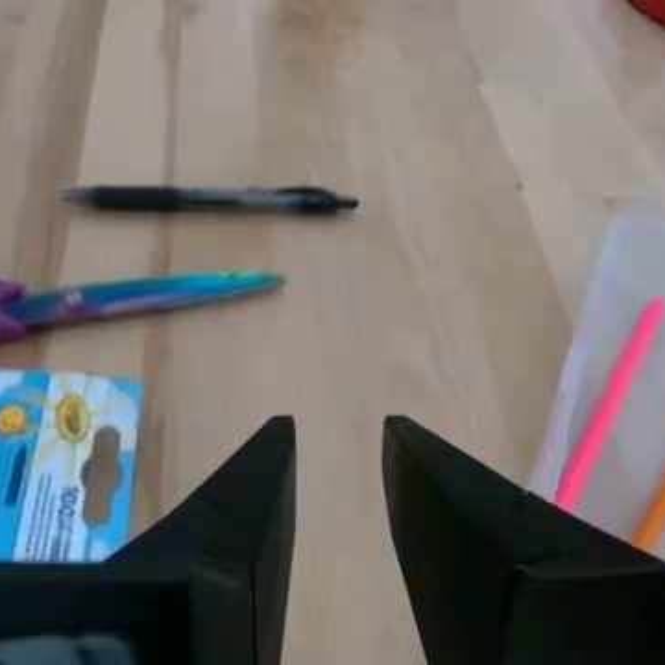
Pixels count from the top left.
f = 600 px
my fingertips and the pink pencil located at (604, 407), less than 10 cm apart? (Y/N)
N
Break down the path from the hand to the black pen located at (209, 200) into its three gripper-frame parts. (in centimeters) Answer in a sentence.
Head 4.5 cm to the left, 1.6 cm up and 19.8 cm forward.
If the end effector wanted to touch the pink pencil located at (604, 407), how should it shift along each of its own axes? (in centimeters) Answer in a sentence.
The TCP reaches the pink pencil located at (604, 407) after a tool-frame translation of 12.8 cm to the right, 6.1 cm down and 13.1 cm forward.
